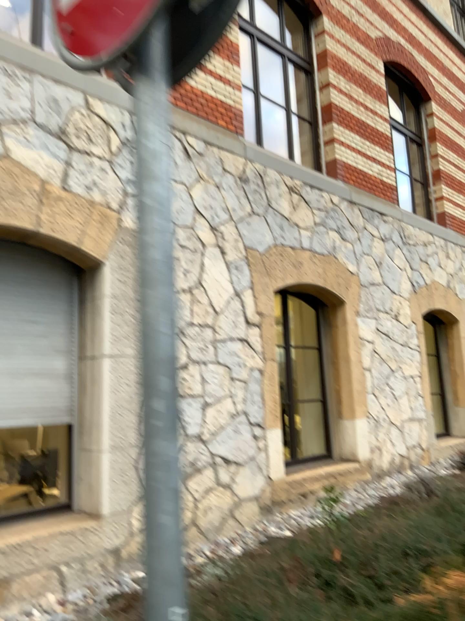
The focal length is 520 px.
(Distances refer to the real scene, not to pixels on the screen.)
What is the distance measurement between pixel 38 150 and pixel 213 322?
1.95m

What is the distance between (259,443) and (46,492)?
190cm

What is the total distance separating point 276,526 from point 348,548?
4.92 feet

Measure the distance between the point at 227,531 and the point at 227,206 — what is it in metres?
2.91

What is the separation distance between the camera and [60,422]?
12.6 ft

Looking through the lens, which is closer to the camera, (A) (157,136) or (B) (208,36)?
(A) (157,136)

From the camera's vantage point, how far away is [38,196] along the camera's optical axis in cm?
361

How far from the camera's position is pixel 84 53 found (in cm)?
110

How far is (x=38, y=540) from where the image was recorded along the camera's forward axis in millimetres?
3248

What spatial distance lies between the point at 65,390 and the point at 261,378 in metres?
1.85

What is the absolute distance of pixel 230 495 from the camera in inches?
176

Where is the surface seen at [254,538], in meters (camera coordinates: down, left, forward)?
(1.93, -0.19, 4.27)

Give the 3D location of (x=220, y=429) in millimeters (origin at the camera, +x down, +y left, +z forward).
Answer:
(1085, 96, 4492)

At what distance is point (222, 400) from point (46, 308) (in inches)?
66.1

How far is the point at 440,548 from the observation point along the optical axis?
285 centimetres

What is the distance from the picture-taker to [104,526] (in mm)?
3512

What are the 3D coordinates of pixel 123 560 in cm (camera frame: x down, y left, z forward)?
(175, 74, 356)

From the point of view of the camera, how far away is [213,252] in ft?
15.4

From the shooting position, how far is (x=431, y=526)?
3.10 meters

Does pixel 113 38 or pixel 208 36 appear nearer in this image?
pixel 113 38
